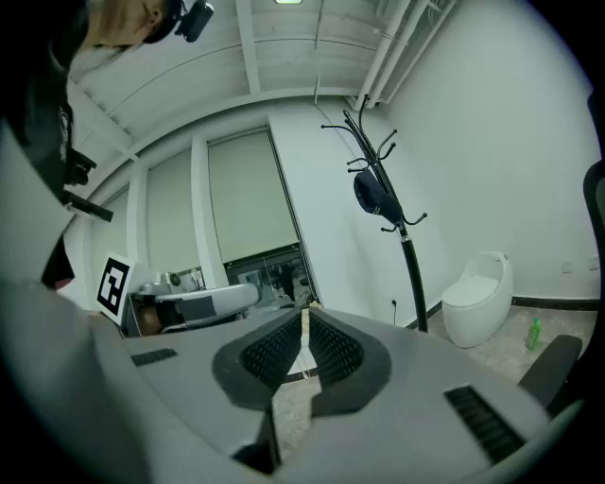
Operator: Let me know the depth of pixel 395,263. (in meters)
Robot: 1.187 meters
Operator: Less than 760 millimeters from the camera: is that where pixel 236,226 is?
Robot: no
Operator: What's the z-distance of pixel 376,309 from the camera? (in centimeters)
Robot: 111.5 centimeters
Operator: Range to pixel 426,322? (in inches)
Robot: 20.2 inches
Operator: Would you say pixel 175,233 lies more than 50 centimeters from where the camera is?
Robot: yes
